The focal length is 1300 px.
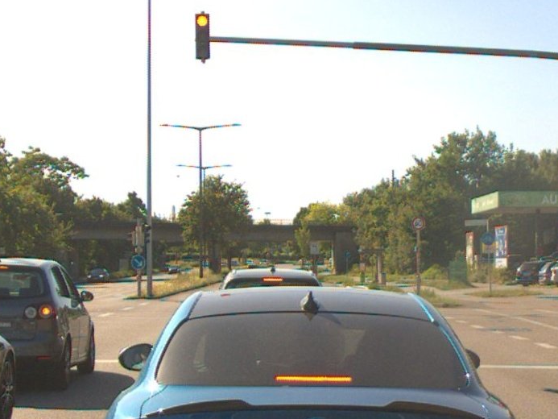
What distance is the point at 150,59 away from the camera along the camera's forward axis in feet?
203

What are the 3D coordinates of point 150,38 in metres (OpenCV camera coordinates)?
(-6.06, -7.69, 61.97)

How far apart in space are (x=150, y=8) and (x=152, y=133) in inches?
222

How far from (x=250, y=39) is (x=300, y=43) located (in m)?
0.97

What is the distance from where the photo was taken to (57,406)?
14.3 metres

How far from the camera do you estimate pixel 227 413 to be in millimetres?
4545

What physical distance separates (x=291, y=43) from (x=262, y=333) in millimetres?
20014

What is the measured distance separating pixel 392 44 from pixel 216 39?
11.0 ft

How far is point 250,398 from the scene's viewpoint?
4.67 m

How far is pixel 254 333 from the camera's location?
5.04m

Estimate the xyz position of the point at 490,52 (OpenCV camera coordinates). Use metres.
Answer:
(4.04, -2.84, 24.85)

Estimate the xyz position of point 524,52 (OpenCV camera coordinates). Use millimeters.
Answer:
(4691, -2858, 24889)

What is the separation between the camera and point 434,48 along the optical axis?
81.5 feet

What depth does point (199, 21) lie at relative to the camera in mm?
24509

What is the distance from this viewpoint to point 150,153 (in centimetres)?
6161

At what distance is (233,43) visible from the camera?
25.0 meters
